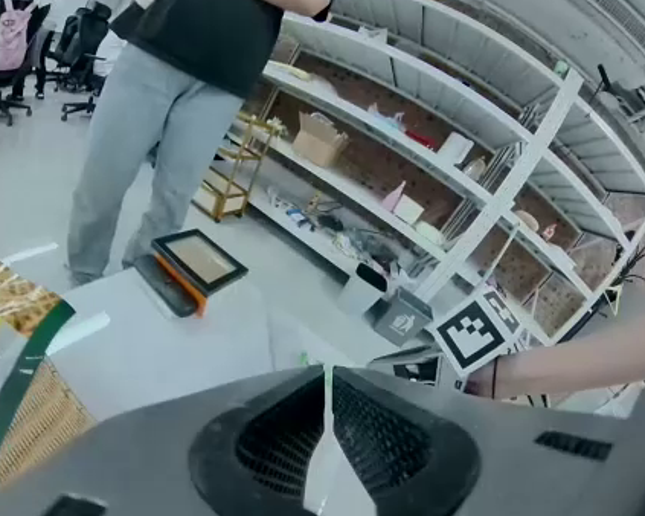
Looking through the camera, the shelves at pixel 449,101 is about 1.16 metres away.
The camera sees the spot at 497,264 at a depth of 1.68 metres.
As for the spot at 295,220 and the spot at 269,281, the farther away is the spot at 295,220.
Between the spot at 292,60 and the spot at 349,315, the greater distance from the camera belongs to the spot at 292,60.
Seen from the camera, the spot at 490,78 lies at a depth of 1.19 metres.
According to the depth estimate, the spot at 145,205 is 1.16 metres from the camera.
